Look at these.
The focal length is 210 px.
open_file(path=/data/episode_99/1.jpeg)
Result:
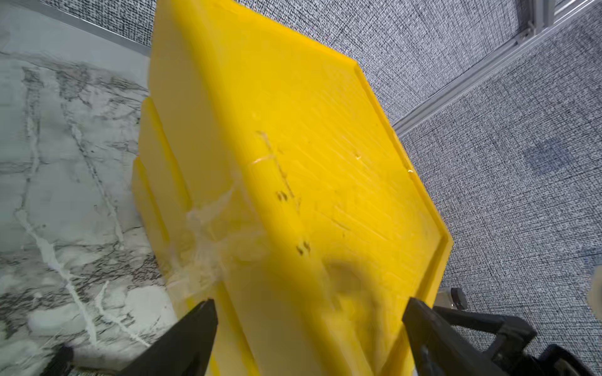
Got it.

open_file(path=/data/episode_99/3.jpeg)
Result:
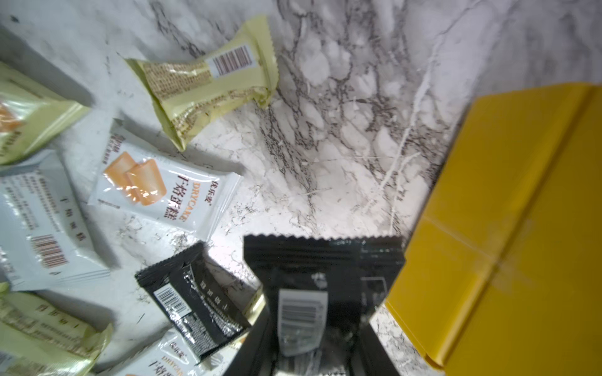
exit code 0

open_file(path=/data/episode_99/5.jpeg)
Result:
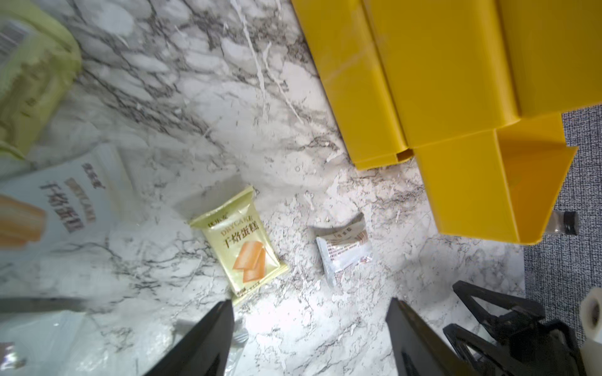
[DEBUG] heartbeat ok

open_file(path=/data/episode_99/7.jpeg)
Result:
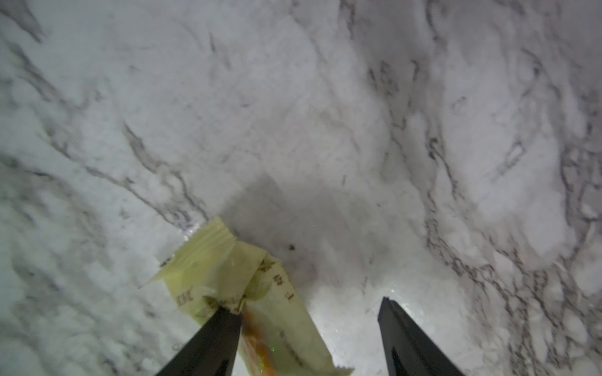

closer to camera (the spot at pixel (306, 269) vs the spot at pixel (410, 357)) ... the spot at pixel (410, 357)
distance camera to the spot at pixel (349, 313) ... 10.4 centimetres
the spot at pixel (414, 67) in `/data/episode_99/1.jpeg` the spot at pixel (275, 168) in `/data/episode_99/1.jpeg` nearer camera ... the spot at pixel (275, 168) in `/data/episode_99/1.jpeg`
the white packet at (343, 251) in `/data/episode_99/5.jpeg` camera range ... 21.1 centimetres
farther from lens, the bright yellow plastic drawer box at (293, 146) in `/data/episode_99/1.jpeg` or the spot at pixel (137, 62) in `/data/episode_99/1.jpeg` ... the spot at pixel (137, 62) in `/data/episode_99/1.jpeg`
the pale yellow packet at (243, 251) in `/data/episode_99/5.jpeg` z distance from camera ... 17.0 centimetres
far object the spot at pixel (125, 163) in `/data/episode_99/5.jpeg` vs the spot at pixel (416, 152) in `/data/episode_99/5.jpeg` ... the spot at pixel (416, 152) in `/data/episode_99/5.jpeg`
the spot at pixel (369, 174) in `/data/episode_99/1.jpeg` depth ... 14.7 centimetres
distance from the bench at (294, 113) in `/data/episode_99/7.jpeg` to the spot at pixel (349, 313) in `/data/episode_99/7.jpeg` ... 9.2 centimetres
